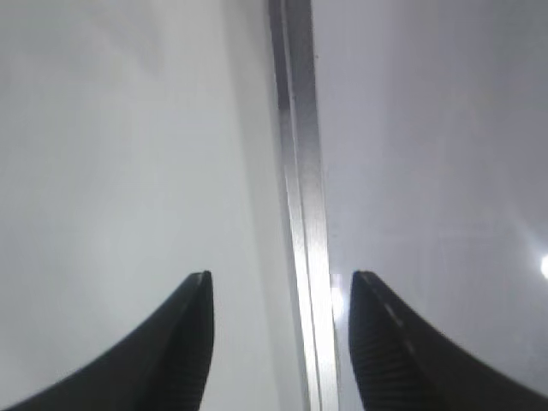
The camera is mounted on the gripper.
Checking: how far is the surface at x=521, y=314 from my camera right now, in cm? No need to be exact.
Close to 27 cm.
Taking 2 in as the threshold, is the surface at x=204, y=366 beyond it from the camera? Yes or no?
yes
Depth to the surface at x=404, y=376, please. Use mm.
Roughly 76 mm.
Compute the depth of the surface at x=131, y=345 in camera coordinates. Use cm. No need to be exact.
8 cm.
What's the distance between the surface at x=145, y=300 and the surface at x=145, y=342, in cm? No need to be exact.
Somewhere around 18 cm.
